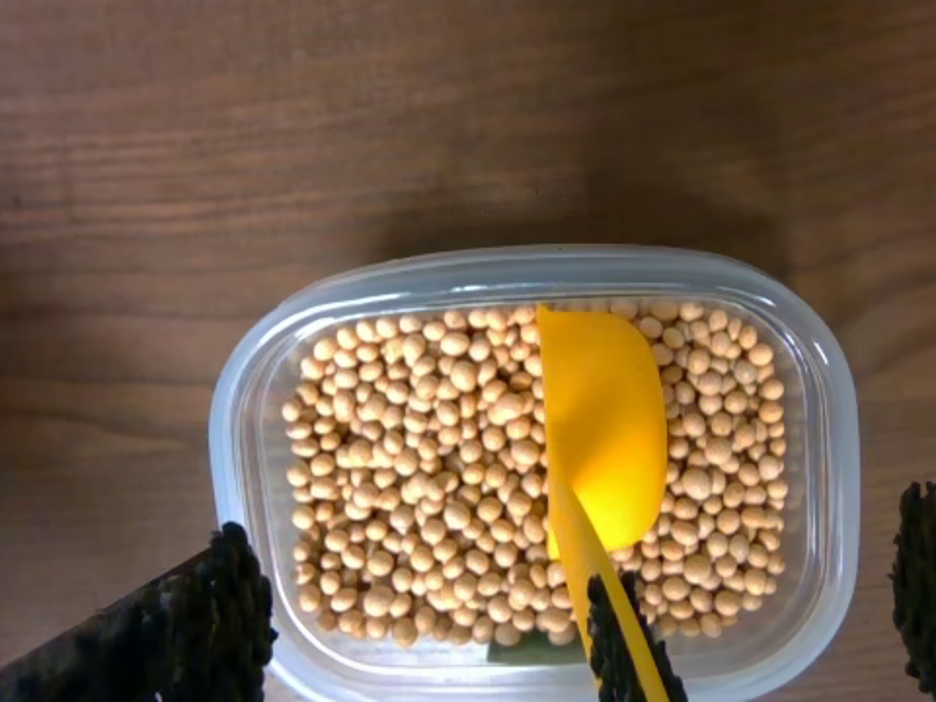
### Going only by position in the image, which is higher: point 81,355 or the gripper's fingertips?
Point 81,355.

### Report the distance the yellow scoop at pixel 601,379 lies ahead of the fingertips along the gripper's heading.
61 millimeters.

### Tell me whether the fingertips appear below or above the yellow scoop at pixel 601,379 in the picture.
Below.

